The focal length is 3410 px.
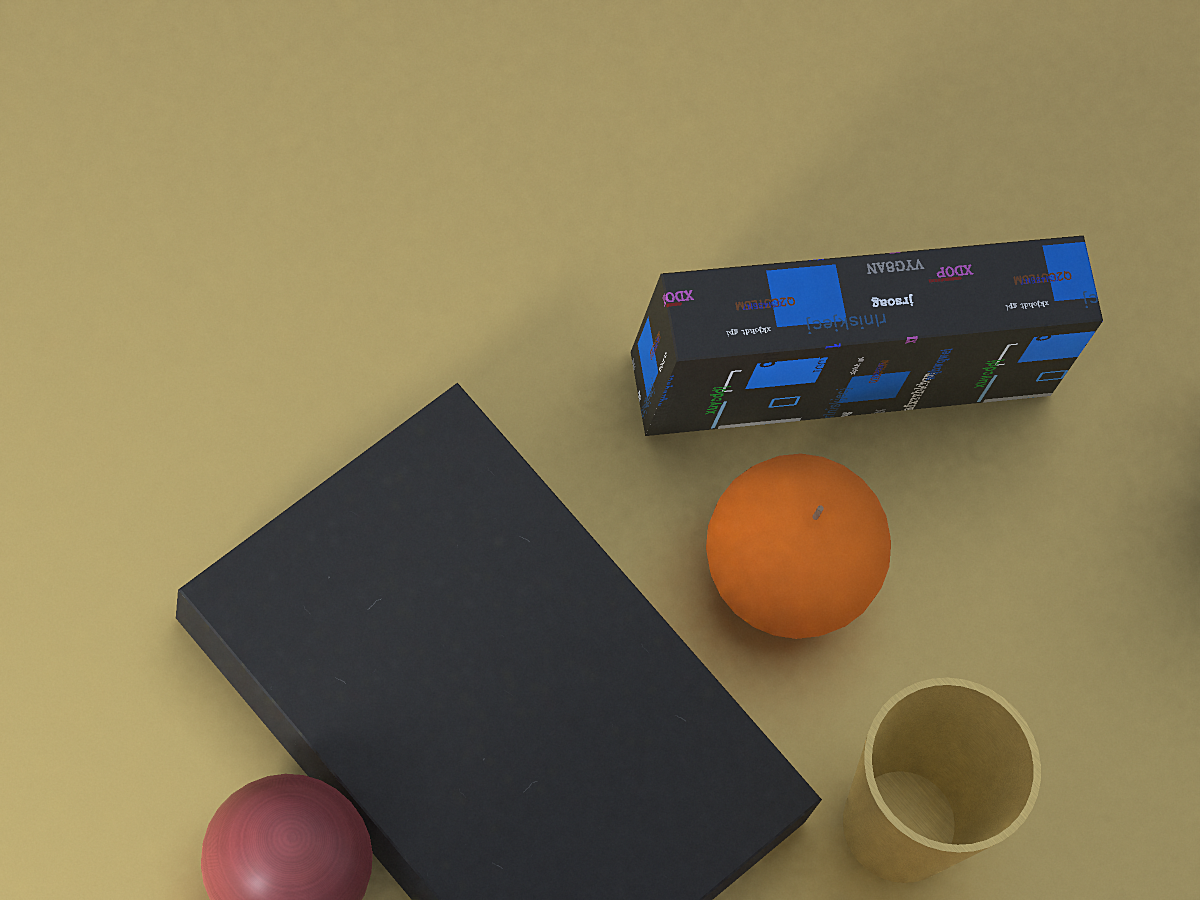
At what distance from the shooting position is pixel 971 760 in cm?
137.8

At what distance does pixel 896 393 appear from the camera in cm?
145.4

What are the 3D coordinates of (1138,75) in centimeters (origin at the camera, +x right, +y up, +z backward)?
(24.5, 17.0, -155.3)

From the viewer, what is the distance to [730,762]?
4.486 feet

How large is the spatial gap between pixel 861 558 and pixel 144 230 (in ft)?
1.111

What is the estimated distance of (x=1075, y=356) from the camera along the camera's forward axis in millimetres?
1446

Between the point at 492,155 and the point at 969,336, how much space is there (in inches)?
9.16

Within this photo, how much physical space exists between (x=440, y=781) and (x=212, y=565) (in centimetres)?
12.7

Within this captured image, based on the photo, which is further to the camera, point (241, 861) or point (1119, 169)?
point (1119, 169)

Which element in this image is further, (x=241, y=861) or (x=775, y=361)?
(x=775, y=361)

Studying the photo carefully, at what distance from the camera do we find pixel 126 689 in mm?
1382

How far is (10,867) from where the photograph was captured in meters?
1.349

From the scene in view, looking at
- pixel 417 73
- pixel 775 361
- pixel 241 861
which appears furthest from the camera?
pixel 417 73

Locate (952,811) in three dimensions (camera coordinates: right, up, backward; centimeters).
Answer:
(14.5, -14.9, -140.9)

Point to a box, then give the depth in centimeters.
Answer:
[489,682], 136.5 centimeters

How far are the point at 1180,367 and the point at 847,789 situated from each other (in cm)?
25.1

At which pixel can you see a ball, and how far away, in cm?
[286, 843], 130.0 cm

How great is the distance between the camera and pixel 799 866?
139.5cm

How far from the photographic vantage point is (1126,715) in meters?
1.439
